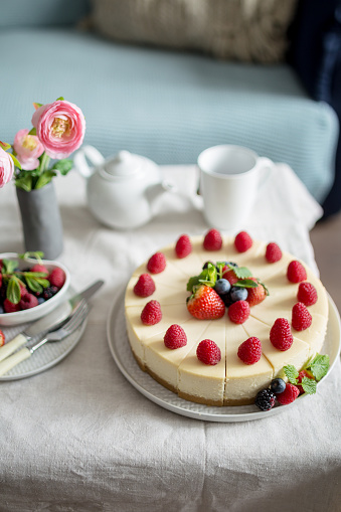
the white mug len: 124 millimetres.
depth to the metal vase: 1077 millimetres.
the strawberry at (205, 304) width estimate: 38 millimetres.
the white mug aperture needed: 87 millimetres.
proximity winner the white mug vs the strawberry at (205, 304): The strawberry.
gripper opening for the metal vase: 53 millimetres.
